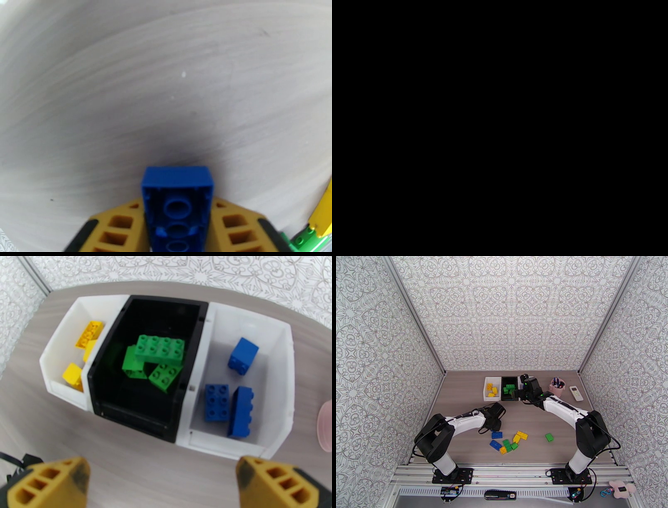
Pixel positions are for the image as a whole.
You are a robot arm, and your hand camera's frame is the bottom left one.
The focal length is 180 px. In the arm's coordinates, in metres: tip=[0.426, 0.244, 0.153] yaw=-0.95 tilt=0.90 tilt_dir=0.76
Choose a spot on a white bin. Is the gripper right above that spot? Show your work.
White bin: pixel (53, 368)
Going straight down, the gripper lands at: (185, 460)
Error right in the image ≈ -0.216 m
Error up in the image ≈ 0.138 m
Image right, in the arm's axes = (cos(yaw), sin(yaw)) = (cos(-0.95), sin(-0.95)) = (0.582, -0.813)
Image up, in the arm's axes = (-sin(yaw), cos(yaw)) = (0.813, 0.582)
Move = error right * image right + error up * image up = -0.216 * (0.582, -0.813) + 0.138 * (0.813, 0.582) = (-0.014, 0.256) m
Goal = tip + move = (0.426, 0.244) + (-0.014, 0.256) = (0.412, 0.500) m
Distance to move = sqrt((-0.014)^2 + 0.256^2) = 0.256 m
Lined up (within 0.02 m)? 0.256 >= 0.02, so no
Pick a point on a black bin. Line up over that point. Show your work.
Black bin: pixel (136, 415)
Going straight down, the gripper lands at: (185, 460)
Error right in the image ≈ -0.052 m
Error up in the image ≈ 0.056 m
Image right, in the arm's axes = (cos(yaw), sin(yaw)) = (cos(-0.95), sin(-0.95)) = (0.582, -0.813)
Image up, in the arm's axes = (-sin(yaw), cos(yaw)) = (0.813, 0.582)
Move = error right * image right + error up * image up = -0.052 * (0.582, -0.813) + 0.056 * (0.813, 0.582) = (0.015, 0.075) m
Goal = tip + move = (0.426, 0.244) + (0.015, 0.075) = (0.441, 0.319) m
Distance to move = sqrt(0.015^2 + 0.075^2) = 0.076 m
Lined up already (within 0.02 m)? 0.076 >= 0.02, so no
